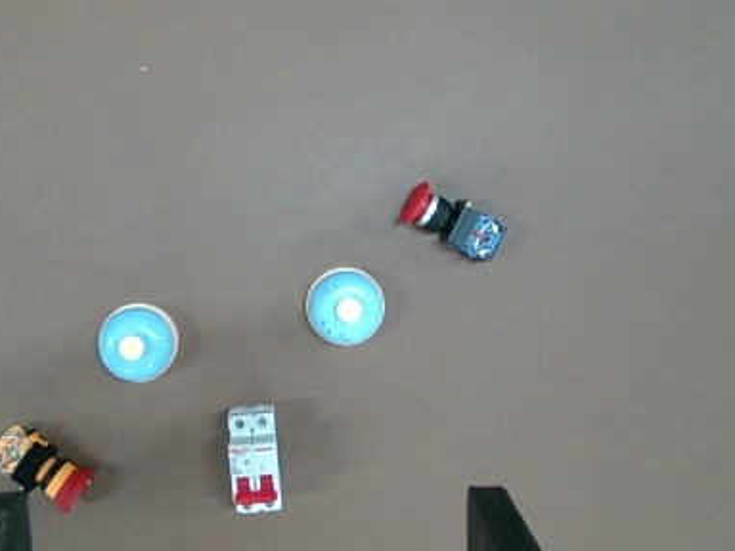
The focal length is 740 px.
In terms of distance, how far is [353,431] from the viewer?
62.4 centimetres

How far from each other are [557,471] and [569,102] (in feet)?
1.015

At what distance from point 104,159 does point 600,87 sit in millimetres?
416

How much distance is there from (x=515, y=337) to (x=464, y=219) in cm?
11.5

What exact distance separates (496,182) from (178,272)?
0.273 metres

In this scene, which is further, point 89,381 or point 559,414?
point 559,414

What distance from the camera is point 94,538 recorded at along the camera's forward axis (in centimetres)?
60.5

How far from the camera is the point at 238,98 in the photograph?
0.596 meters

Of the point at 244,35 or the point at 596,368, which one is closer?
the point at 244,35

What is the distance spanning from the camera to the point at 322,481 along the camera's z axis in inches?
24.57

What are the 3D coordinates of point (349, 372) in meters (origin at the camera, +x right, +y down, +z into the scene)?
(-0.016, 0.079, 0.621)

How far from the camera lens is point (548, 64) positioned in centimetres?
62.4

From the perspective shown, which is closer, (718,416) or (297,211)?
(297,211)

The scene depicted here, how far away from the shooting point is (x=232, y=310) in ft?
1.990

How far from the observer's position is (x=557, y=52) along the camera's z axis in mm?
624

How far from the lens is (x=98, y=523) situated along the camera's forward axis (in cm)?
60.4

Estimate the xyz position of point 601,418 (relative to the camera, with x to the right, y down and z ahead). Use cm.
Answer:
(19.4, 11.8, 64.8)

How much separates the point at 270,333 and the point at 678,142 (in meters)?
0.377

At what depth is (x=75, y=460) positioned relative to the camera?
0.599 meters

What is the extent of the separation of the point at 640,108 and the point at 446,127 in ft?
0.539

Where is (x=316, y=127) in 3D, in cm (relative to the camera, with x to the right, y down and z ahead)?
(-4.3, -12.3, 60.5)
